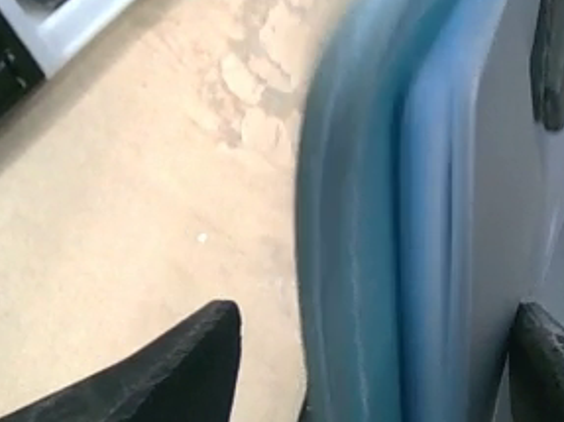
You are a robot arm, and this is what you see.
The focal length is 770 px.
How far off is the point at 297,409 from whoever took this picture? 50 centimetres
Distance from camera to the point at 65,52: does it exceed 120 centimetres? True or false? false
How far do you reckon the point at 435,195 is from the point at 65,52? 48 centimetres
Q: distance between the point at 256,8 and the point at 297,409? 31 centimetres
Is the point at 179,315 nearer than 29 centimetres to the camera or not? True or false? false
